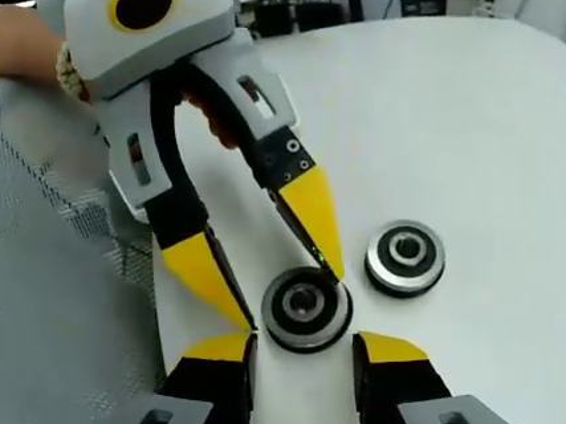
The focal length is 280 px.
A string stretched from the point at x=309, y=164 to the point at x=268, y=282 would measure 3.0 inches.
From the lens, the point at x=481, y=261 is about 5.3 inches away.
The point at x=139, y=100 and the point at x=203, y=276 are 3.2 inches apart.
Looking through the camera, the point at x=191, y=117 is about 12.6 inches away.
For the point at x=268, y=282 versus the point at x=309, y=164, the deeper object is the point at x=268, y=282.
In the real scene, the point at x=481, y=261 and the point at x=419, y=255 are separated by 2.0 inches, point to point.
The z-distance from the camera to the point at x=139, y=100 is 4.2 inches.
